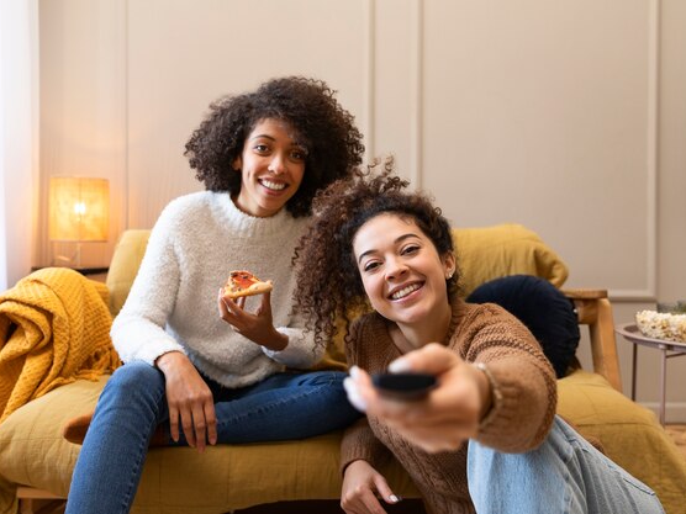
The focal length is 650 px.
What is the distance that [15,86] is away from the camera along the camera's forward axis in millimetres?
2407

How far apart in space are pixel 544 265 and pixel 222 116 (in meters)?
1.09

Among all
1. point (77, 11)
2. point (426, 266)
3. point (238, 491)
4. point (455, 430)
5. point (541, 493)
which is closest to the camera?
point (455, 430)

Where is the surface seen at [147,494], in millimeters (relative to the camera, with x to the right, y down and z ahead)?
(-412, 502, 1372)

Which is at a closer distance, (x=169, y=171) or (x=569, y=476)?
(x=569, y=476)

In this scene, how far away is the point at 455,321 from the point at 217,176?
755mm

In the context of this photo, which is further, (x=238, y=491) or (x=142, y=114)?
(x=142, y=114)

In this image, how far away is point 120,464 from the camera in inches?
45.5

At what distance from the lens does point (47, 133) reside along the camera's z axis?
2699 millimetres

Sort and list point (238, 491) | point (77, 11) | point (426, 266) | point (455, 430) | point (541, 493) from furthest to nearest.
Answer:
1. point (77, 11)
2. point (238, 491)
3. point (426, 266)
4. point (541, 493)
5. point (455, 430)

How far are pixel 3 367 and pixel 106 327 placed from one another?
313 millimetres

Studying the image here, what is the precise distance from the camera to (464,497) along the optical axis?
3.82ft

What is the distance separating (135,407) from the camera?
1218 millimetres

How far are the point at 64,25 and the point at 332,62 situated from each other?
1.11 metres

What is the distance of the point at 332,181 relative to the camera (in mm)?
1644

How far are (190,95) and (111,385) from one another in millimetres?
1738

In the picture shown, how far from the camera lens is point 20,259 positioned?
2.45m

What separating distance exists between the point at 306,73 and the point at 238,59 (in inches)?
11.3

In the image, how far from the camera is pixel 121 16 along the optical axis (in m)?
2.69

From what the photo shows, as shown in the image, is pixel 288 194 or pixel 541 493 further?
pixel 288 194

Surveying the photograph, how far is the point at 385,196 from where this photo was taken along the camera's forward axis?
1.29 meters

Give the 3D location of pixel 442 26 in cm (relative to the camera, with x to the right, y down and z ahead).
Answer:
(42, -98, 274)

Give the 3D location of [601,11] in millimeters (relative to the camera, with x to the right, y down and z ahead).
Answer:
(1106, -1050, 2741)
